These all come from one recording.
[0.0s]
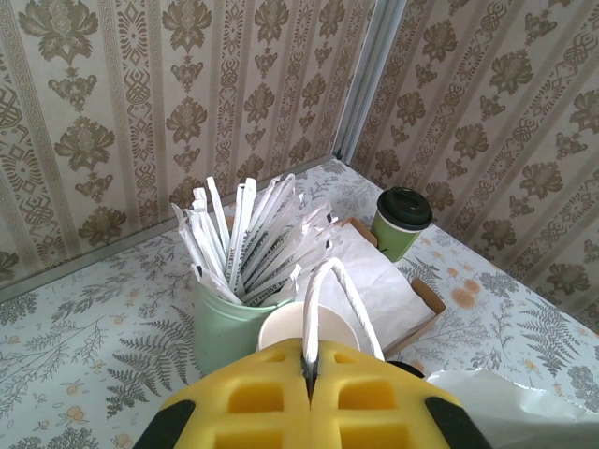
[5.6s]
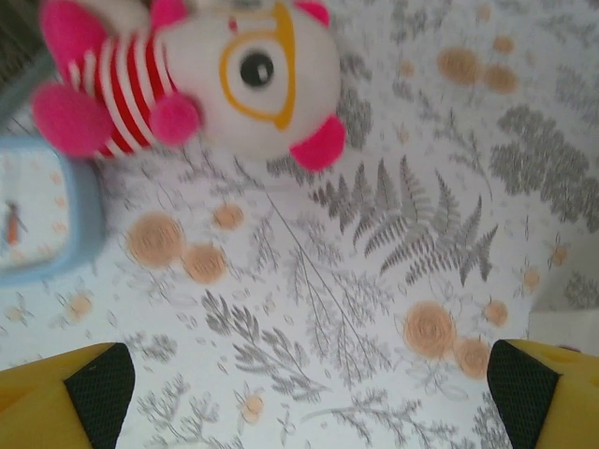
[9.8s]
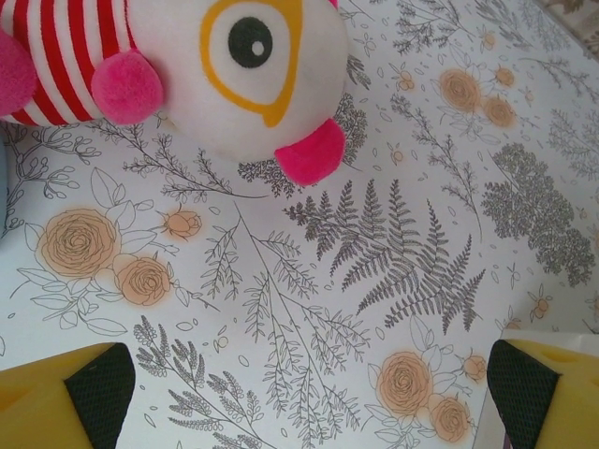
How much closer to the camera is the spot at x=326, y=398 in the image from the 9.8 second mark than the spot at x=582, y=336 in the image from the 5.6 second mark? 6.7 centimetres
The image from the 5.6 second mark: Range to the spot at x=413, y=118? Roughly 31.6 centimetres
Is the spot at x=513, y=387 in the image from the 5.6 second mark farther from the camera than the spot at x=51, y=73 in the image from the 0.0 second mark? No
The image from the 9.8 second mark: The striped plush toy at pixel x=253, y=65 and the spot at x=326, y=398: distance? Roughly 19.1 centimetres
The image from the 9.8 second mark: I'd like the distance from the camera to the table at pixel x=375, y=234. Roughly 25.5 centimetres
